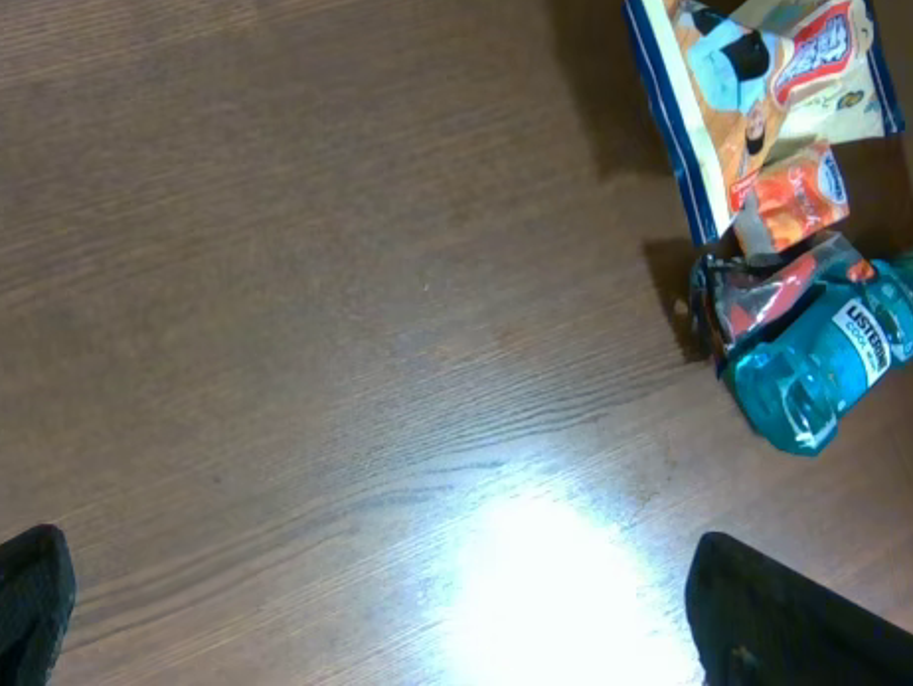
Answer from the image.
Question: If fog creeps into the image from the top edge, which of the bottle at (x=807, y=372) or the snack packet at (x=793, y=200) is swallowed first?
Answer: the snack packet

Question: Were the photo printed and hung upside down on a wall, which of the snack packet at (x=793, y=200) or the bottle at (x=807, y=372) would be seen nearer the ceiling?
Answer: the bottle

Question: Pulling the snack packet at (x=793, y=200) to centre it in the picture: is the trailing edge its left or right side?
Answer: right

